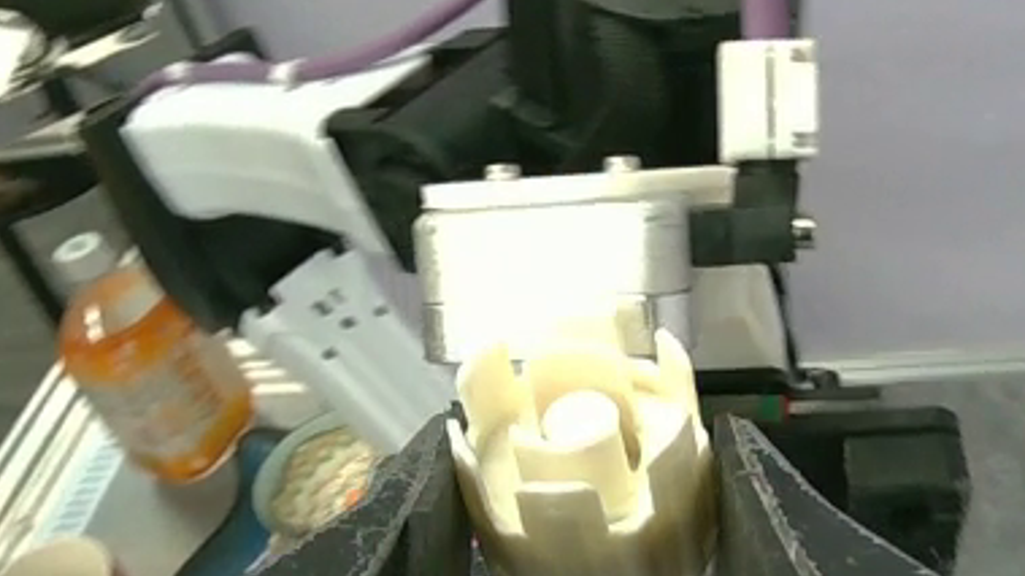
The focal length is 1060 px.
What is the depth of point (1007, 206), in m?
0.741
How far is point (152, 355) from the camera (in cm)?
73.7
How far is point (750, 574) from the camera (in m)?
0.107
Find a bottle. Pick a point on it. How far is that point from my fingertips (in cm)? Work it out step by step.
Where the fingertips would meet: at (598, 445), depth ≈ 14.9 cm
Bottle: at (163, 382), depth ≈ 74.9 cm
Forward = object depth − fingertip depth = 74.9 − 14.9 = 60.0 cm
Right of the fingertips ≈ -31.7 cm
Down from the fingertips ≈ 4.0 cm
Distance = √(forward² + right² + down²) = √(60.0² + (-31.7)² + 4.0²) = 68.0 cm
